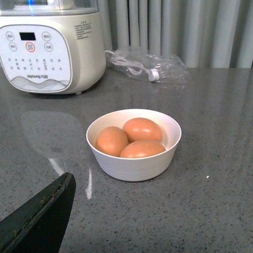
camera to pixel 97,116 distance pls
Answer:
42.3cm
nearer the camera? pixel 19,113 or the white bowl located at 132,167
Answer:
The white bowl located at 132,167
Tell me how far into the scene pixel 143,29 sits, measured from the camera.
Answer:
65.6cm
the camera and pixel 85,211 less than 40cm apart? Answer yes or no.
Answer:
Yes
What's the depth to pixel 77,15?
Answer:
42.8cm
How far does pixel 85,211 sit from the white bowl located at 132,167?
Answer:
6.6cm
